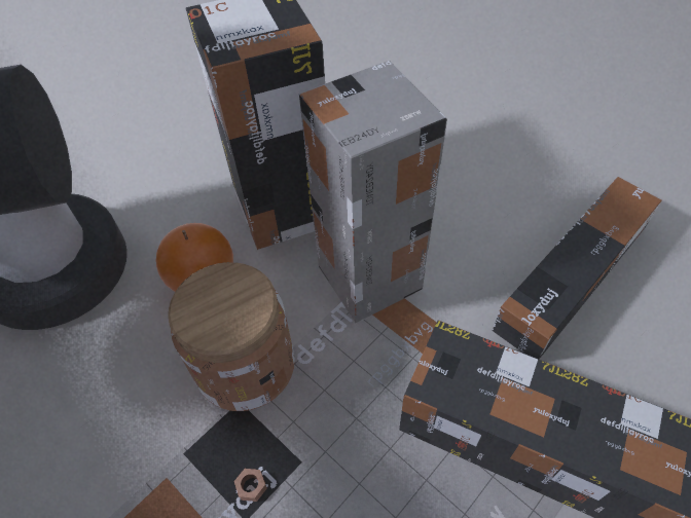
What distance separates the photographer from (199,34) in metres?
0.404

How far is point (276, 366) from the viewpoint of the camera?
42.0cm

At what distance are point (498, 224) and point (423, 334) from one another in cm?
14.2

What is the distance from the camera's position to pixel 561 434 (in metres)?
0.366

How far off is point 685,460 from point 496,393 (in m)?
0.119

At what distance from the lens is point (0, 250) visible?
1.482 ft

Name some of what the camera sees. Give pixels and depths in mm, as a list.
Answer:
- nut (242, 481): 415 mm
- box (561, 432): 367 mm

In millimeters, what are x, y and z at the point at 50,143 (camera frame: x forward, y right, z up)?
(435, -216, 85)

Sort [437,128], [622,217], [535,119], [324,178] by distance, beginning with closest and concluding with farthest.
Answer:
[437,128], [324,178], [622,217], [535,119]

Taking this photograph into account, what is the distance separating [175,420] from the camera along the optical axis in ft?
1.478

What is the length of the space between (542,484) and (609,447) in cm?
5.9

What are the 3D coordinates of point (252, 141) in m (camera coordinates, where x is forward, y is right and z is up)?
(0.441, -0.070, 0.089)

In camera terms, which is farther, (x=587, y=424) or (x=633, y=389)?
(x=633, y=389)

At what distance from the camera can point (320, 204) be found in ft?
1.431

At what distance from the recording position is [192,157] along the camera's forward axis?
0.616 metres

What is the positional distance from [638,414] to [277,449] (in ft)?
0.824

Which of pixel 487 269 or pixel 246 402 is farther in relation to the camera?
pixel 487 269

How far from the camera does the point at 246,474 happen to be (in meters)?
0.415
